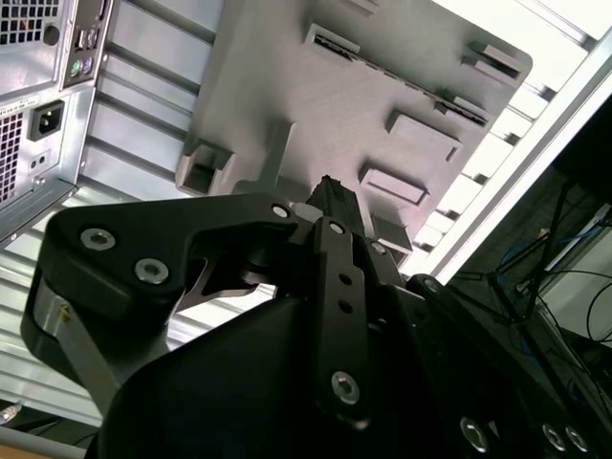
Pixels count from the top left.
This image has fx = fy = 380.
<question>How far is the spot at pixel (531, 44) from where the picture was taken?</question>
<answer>26.9 centimeters</answer>
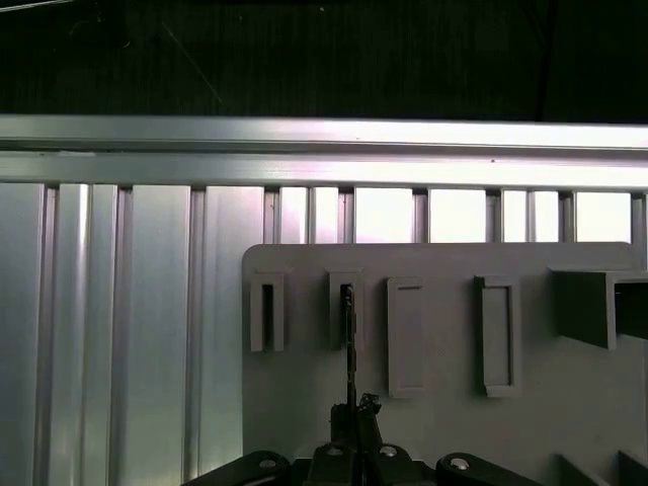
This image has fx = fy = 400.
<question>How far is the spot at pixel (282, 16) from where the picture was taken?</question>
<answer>103.1 centimeters</answer>
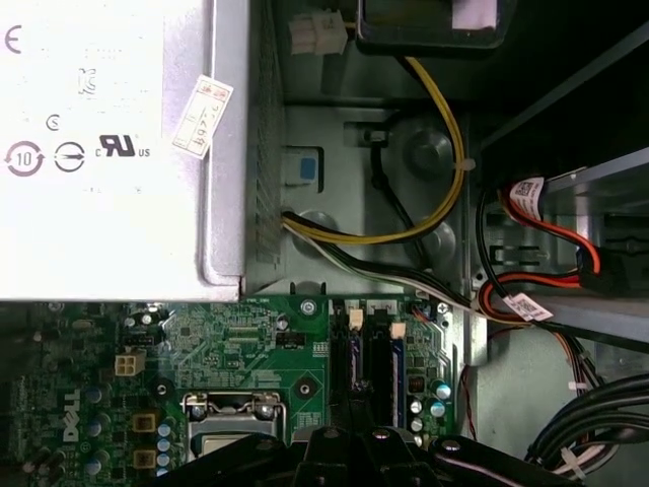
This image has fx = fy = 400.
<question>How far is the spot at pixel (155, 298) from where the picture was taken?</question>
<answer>7.5 centimeters</answer>
